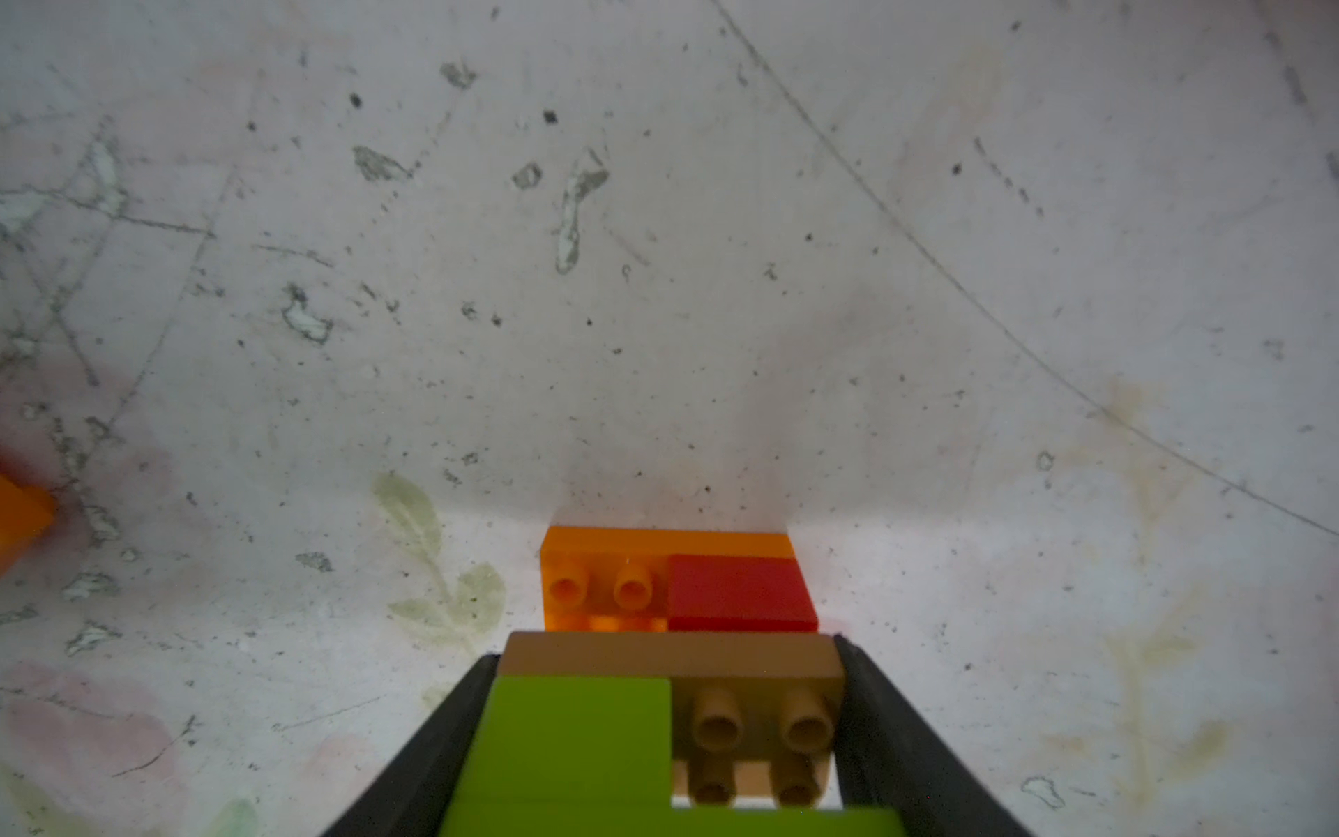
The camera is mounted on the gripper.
Judging from the image, the green brick at pixel (569, 736) is about 31 mm long.
In this image, the depth of the green brick at pixel (569, 736) is roughly 74 mm.
